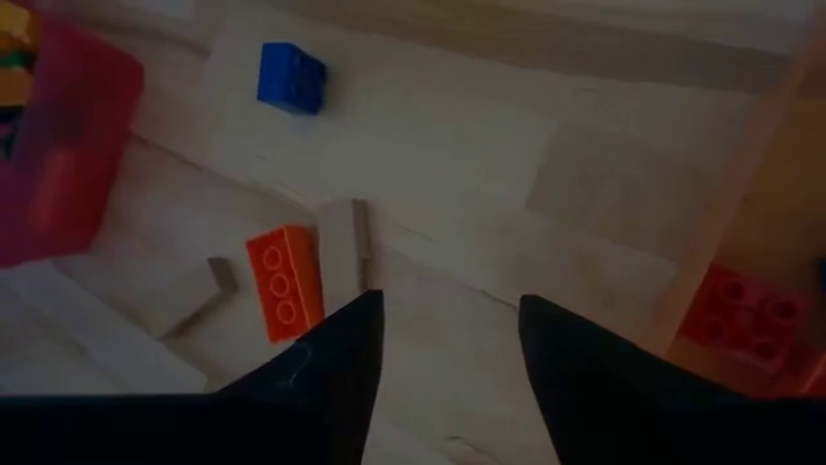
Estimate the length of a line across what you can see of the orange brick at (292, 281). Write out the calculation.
True size ≈ 3.9 cm
Endpoints: (255, 289), (319, 277)
Size in pixels = √((319 − 255)² + (289 − 277)²) = 65 px
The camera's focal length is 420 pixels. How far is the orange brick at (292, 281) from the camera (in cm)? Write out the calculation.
Depth = focal length × true size ÷ size in pixels = 420 × 3.9 ÷ 65 = 25.2 cm
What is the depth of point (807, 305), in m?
0.16
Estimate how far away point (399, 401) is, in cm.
23.5
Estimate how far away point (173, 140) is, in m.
0.31
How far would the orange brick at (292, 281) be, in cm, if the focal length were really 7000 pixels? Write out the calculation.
Depth = focal length × true size ÷ size in pixels = 7000 × 3.9 ÷ 65 = 420.0 cm
